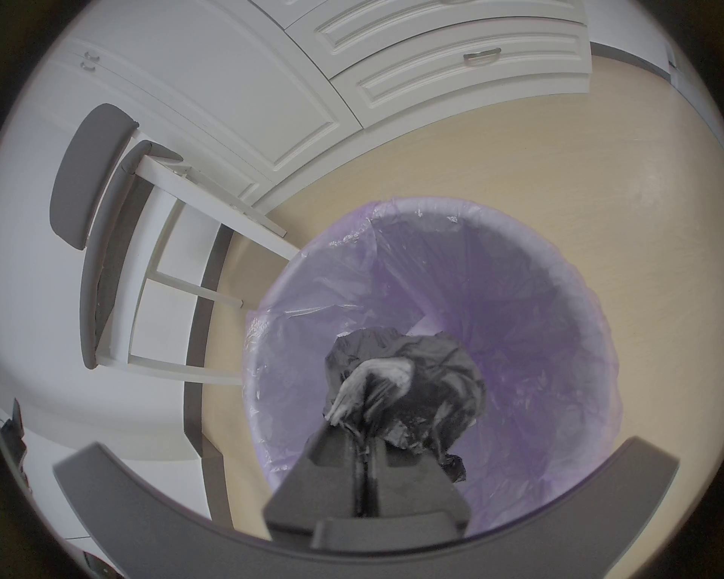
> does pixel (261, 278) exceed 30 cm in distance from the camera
yes
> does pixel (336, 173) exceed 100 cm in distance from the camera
no
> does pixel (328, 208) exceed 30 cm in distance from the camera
yes
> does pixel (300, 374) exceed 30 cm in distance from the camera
no
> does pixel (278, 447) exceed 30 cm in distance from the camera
no
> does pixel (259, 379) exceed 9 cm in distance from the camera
yes
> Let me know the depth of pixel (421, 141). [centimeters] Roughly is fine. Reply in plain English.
It's 47 cm away.
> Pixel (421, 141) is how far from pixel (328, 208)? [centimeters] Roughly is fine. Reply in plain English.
Roughly 35 cm.
